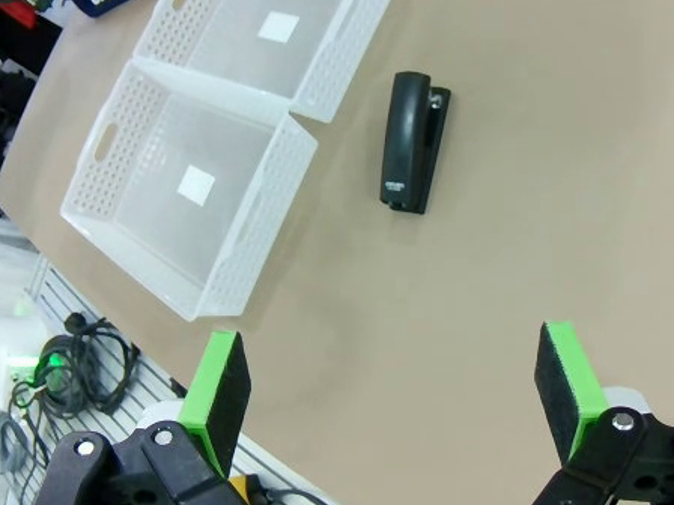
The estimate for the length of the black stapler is 4 inches.
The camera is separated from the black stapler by 18 inches.
